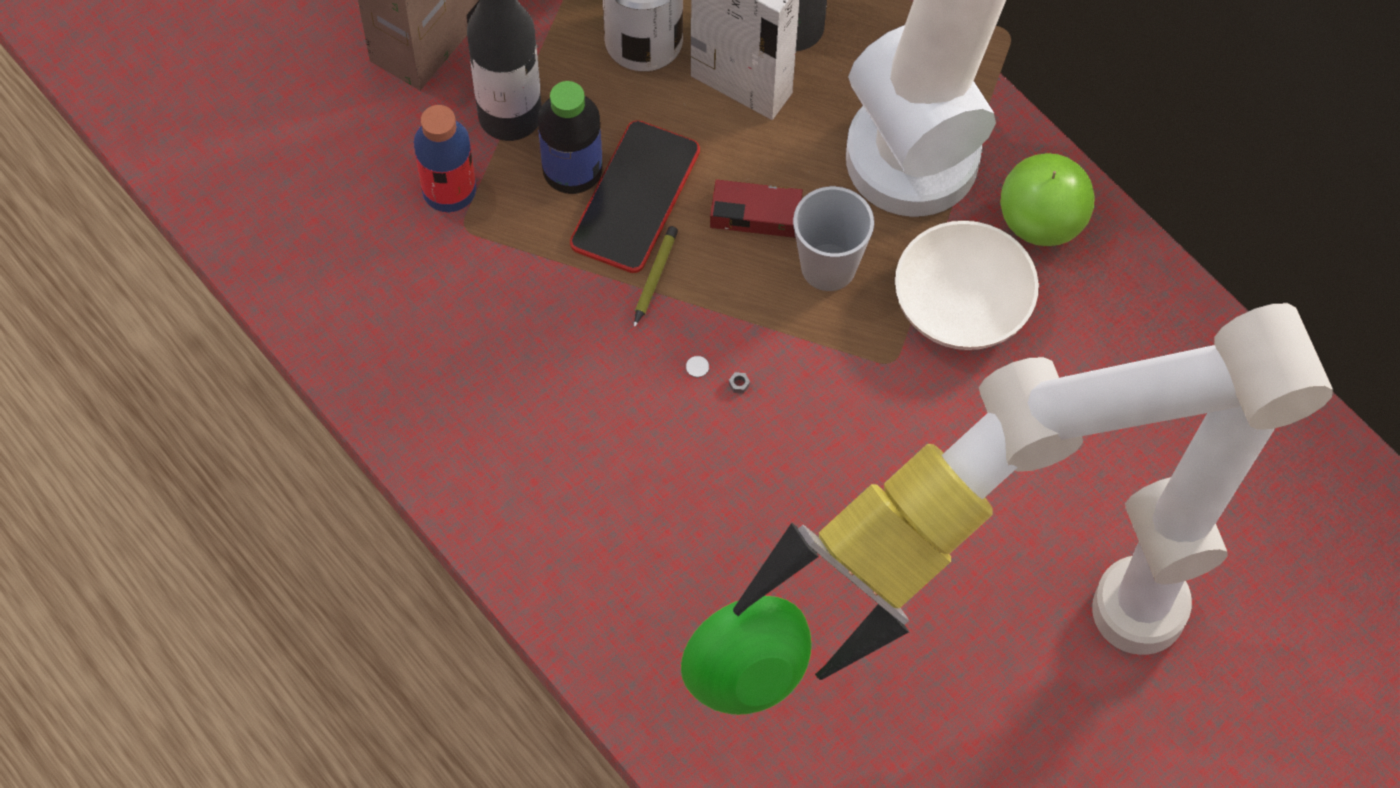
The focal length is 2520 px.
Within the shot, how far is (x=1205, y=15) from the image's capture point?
2.623 m

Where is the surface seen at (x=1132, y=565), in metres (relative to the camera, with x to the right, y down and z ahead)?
(0.350, 0.139, 2.044)

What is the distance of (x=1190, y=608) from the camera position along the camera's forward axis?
2.111 metres

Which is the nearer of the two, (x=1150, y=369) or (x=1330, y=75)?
(x=1150, y=369)

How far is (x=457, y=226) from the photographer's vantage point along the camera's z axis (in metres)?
2.302

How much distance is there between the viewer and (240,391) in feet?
10.724

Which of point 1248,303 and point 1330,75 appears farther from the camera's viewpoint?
point 1248,303

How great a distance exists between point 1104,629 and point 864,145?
500 mm

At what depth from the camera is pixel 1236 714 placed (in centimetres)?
210.4

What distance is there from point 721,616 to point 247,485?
1416 millimetres

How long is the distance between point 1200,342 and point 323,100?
838 millimetres

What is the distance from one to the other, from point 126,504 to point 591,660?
125.4 centimetres

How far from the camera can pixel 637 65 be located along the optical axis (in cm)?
236.3

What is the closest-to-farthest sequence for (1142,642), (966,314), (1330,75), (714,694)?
(714,694)
(1142,642)
(966,314)
(1330,75)

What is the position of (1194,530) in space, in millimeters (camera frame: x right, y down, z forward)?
(377, 104, 1926)

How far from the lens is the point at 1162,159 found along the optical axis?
2.874 meters

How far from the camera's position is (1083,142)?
9.844ft

